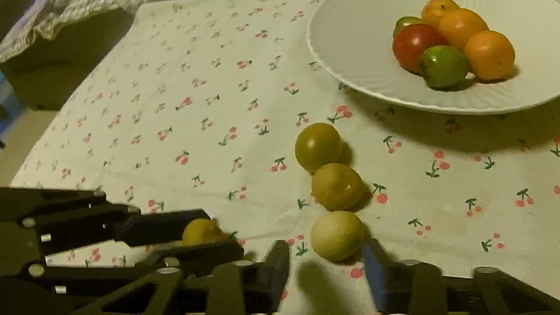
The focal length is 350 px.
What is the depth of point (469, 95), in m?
0.20
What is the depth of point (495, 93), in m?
0.19
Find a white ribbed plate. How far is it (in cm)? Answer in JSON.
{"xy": [350, 29], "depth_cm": 26.2}
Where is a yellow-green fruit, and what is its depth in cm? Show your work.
Position in the image: (338, 234)
Opposite edges: (313, 249), (361, 222)
Span in the image = sqrt((361 - 313)^2 + (249 - 222)^2) = 55 px
True span: about 2.8 cm
Distance from the camera = focal length * true span / span in the image = 350 * 2.8 / 55 = 17.8 cm
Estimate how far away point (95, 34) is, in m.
0.57
